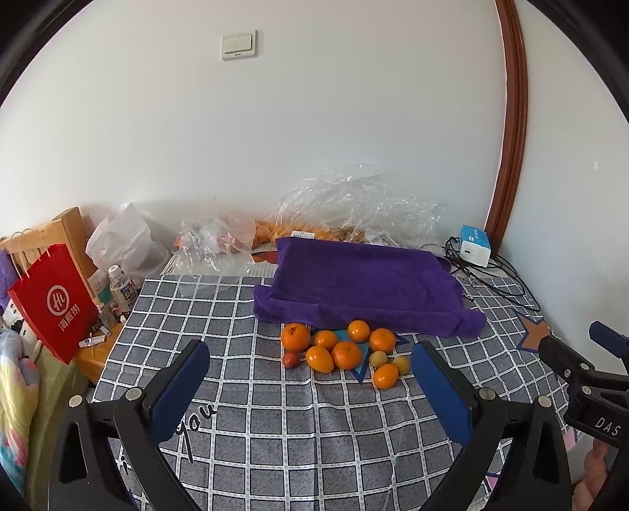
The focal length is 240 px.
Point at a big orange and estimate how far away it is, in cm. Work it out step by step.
Position in the image: (346, 353)
Endpoints: (341, 341), (352, 369)
Span in the image = sqrt((352 - 341)^2 + (369 - 341)^2) = 30 px
Real span ≈ 4.0 cm
Depth = focal length * real span / span in the image = 240 * 4.0 / 30 = 32.0 cm
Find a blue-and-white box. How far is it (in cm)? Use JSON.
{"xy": [475, 243], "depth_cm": 52.7}
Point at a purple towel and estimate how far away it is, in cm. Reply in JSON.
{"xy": [326, 284], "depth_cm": 45.6}
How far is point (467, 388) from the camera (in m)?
0.066
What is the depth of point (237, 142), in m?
0.533
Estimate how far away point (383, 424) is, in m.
0.244
